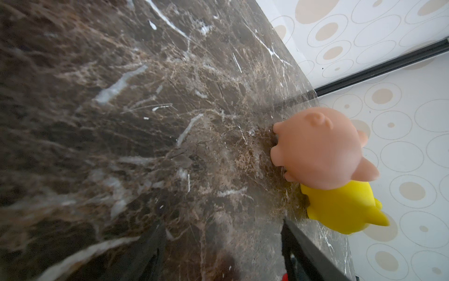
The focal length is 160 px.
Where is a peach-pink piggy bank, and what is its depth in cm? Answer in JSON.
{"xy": [317, 150], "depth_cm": 19.3}
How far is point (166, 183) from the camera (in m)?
0.108
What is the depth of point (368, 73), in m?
0.636
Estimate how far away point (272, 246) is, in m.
0.192
